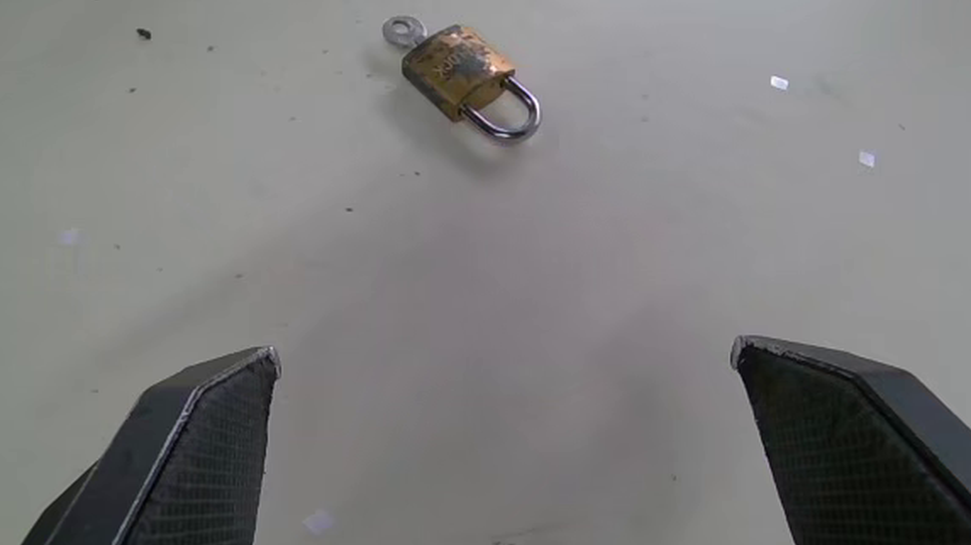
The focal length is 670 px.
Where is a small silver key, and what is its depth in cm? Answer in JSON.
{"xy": [402, 29], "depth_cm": 17.9}
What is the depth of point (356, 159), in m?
0.162
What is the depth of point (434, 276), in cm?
14.7
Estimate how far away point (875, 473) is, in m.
0.070
